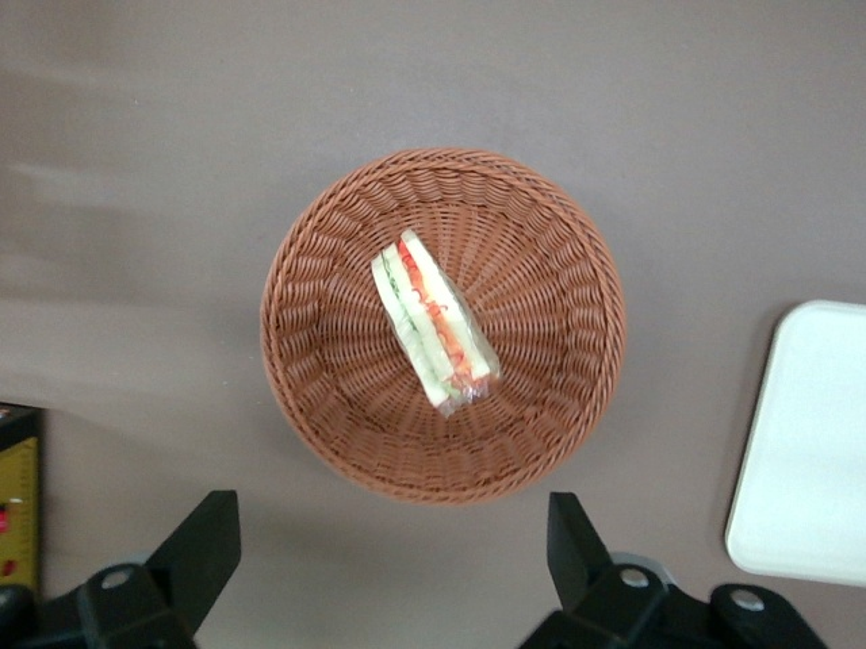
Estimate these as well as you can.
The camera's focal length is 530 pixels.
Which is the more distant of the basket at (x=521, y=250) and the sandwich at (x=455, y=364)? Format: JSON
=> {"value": "basket"}
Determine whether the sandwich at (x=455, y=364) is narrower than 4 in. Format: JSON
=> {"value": true}
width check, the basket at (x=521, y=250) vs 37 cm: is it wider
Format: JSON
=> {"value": false}
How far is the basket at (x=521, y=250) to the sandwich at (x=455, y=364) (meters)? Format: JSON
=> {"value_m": 0.142}
